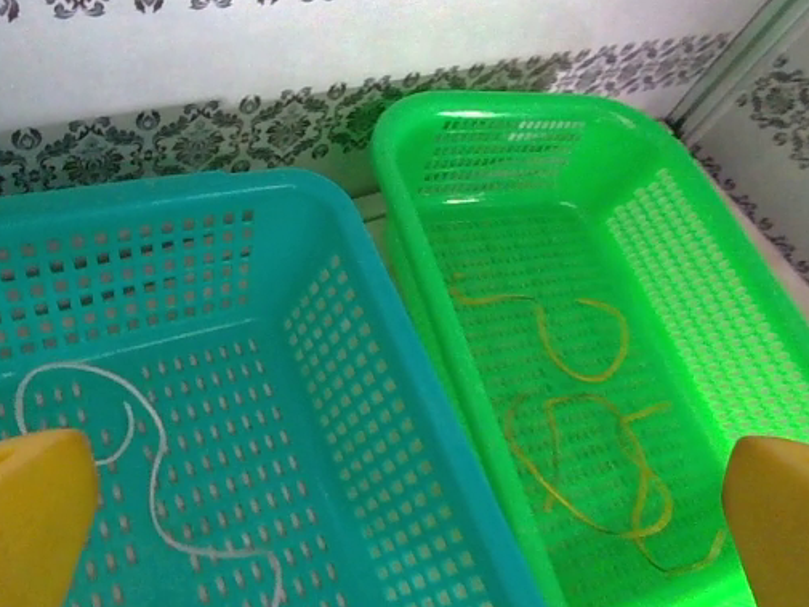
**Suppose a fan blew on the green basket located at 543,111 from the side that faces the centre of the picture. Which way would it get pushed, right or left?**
Right.

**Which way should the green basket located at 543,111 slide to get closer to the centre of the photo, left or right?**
Left.

